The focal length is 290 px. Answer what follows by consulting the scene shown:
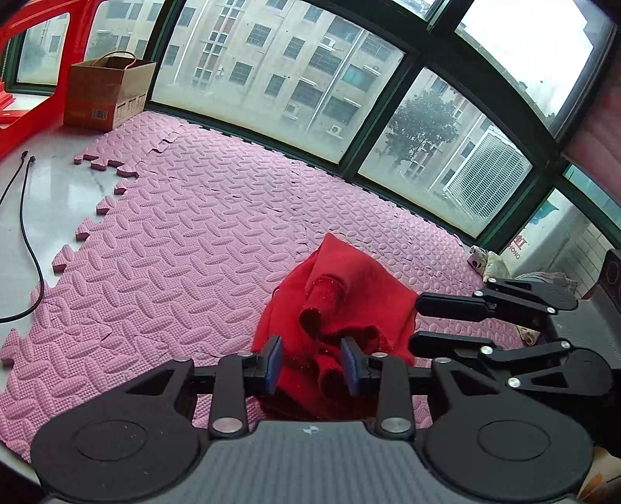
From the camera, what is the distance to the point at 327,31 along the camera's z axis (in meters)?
0.51

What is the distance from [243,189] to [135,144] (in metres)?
0.24

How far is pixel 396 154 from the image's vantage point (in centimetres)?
75.7

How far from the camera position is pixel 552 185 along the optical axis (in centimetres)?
74.4

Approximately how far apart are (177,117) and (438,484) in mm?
790

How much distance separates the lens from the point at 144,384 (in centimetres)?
7.6

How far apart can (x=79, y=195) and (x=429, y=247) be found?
2.436 feet

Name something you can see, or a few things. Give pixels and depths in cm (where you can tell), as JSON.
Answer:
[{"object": "red knit sweater", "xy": [341, 306]}, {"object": "pink foam mat", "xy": [202, 233], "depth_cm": 35.3}]

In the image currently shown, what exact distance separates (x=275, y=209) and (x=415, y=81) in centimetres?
53.1

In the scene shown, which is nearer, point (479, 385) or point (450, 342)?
point (479, 385)

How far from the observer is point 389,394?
2.93 inches

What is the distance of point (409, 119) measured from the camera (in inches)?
26.72

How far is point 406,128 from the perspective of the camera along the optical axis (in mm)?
698

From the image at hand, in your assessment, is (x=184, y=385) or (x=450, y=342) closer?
(x=184, y=385)

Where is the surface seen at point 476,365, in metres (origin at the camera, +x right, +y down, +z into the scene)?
(0.095, 0.053, 0.142)

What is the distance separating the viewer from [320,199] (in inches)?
23.04

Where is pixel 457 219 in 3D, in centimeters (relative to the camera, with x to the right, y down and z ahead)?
(51.5, -19.3, 92.4)

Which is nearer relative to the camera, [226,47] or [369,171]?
[226,47]
